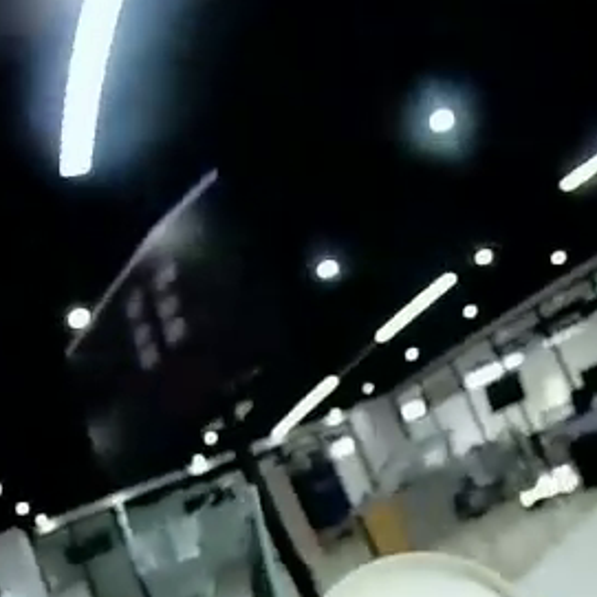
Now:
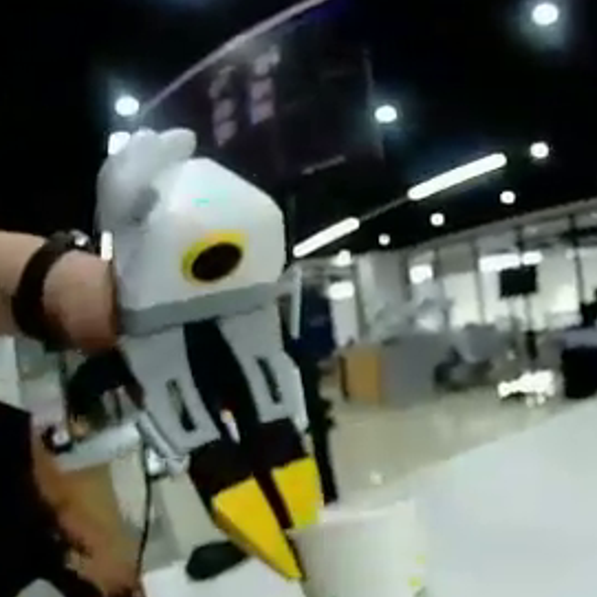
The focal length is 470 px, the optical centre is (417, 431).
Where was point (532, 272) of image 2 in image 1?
[514, 378]
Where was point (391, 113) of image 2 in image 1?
[332, 266]
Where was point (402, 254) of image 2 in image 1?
[389, 397]
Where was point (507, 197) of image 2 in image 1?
[470, 311]
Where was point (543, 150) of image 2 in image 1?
[487, 256]
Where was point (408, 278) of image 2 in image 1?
[402, 418]
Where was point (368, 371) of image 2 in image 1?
[389, 521]
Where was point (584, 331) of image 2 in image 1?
[584, 417]
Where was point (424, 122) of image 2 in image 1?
[364, 269]
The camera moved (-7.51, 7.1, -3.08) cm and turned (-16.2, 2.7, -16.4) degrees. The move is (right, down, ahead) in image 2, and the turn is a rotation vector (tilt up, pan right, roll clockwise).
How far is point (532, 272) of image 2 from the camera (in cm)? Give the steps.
In image 1: (514, 378)
Lens distortion: too large to triangulate
Depth ≈ 467.4 cm
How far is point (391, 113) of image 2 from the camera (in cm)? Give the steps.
In image 1: (332, 266)
Lens distortion: too large to triangulate
Depth ≈ 286.8 cm
